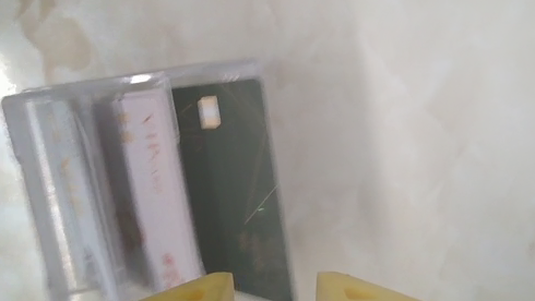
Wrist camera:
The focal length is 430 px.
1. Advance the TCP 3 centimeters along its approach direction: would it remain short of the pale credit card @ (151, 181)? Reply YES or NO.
YES
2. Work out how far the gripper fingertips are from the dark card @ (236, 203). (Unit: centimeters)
about 7.1 centimeters
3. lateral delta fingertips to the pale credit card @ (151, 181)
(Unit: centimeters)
4.7 centimeters left
